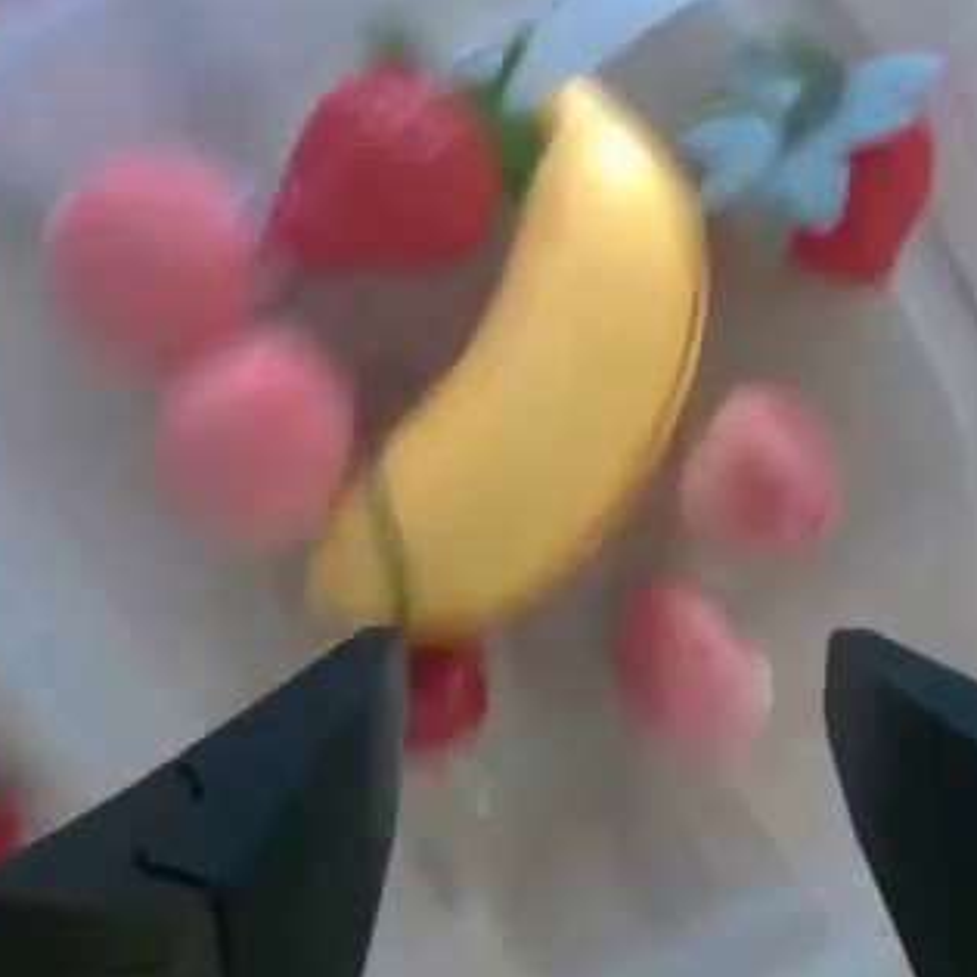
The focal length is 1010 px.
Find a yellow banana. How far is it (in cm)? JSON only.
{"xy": [538, 383], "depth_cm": 15.7}
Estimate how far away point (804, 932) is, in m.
0.21
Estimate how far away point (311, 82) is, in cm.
17.9
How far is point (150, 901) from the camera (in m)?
0.05
